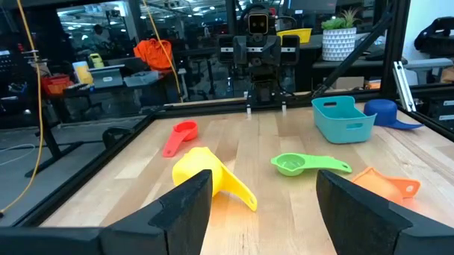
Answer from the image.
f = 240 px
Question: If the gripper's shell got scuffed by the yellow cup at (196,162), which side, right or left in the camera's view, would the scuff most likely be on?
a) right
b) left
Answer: b

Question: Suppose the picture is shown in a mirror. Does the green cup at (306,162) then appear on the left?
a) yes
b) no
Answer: a

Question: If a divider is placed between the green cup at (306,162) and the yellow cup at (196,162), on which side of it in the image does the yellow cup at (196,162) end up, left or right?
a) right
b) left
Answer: b

